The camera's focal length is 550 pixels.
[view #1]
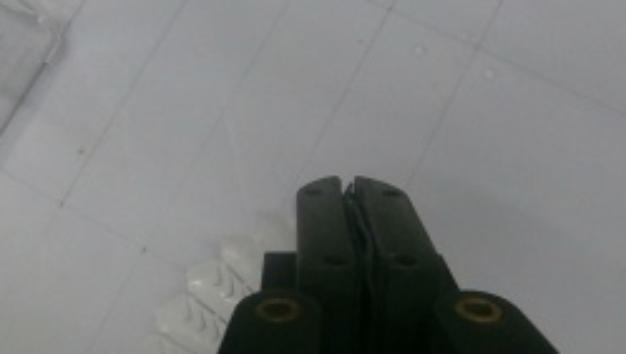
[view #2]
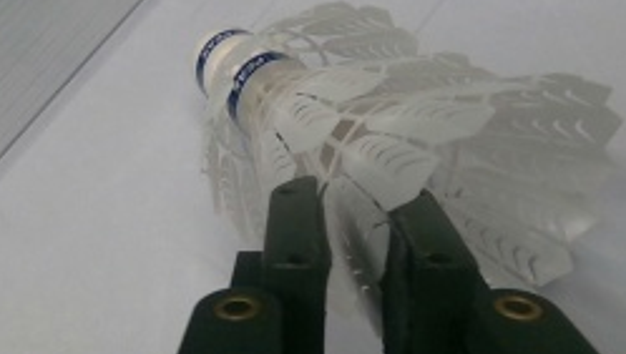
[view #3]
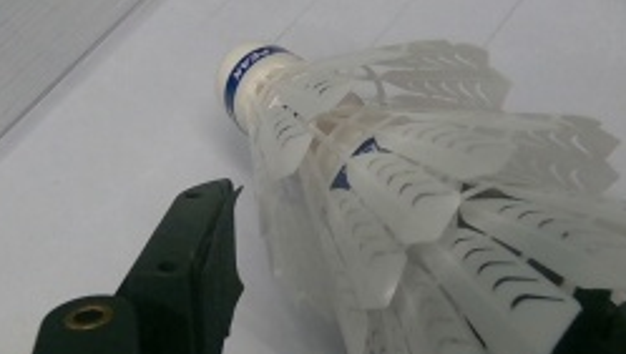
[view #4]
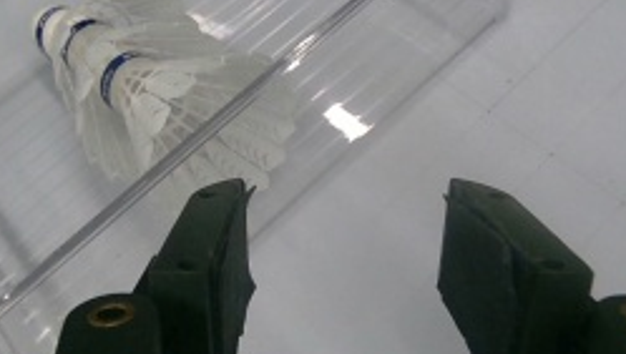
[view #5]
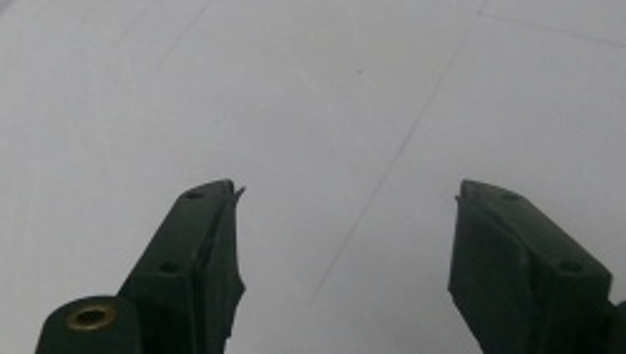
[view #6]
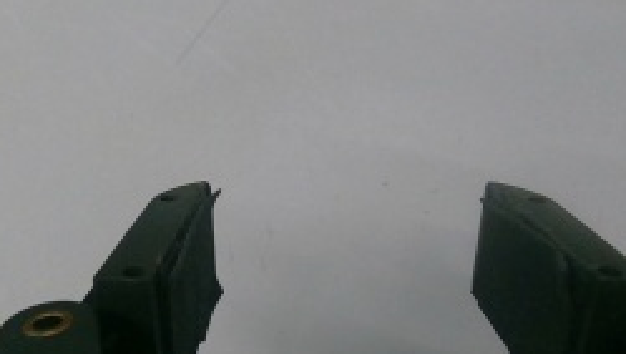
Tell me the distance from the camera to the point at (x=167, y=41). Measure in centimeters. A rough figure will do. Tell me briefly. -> The depth is 23cm.
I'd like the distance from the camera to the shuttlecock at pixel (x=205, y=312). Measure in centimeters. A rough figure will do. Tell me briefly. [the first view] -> It's roughly 16cm from the lens.
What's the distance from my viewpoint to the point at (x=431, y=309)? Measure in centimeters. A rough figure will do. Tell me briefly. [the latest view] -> Estimated at 13cm.
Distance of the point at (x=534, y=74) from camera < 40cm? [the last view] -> yes
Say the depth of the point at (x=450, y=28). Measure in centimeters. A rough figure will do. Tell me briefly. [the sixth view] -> 20cm from the camera.
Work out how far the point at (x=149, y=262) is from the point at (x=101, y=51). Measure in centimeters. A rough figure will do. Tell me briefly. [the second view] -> I get 11cm.
